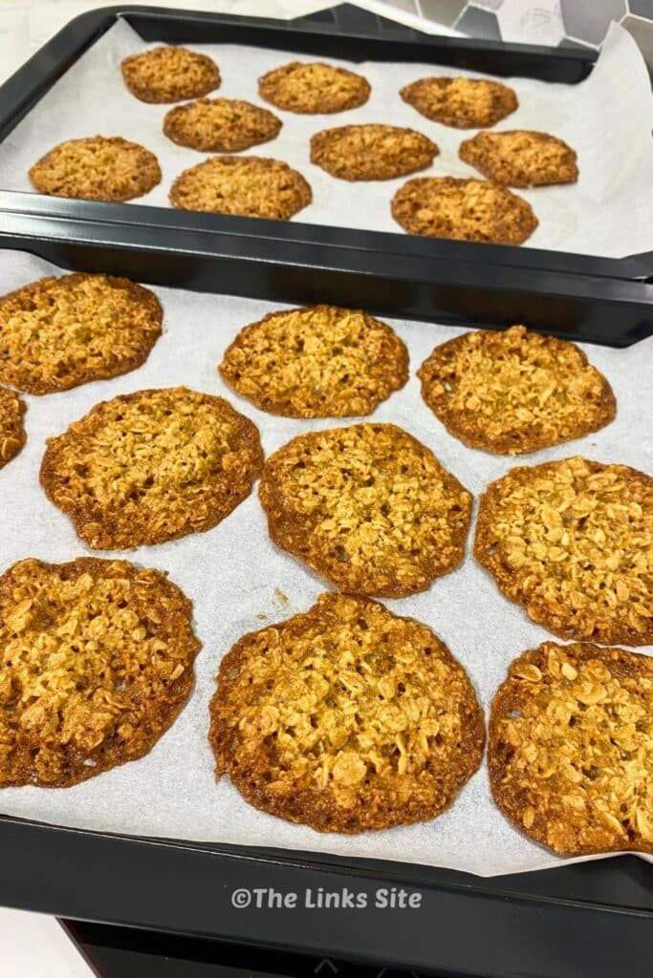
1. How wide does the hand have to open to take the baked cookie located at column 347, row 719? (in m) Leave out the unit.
0.08
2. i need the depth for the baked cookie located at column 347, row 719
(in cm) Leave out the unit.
31
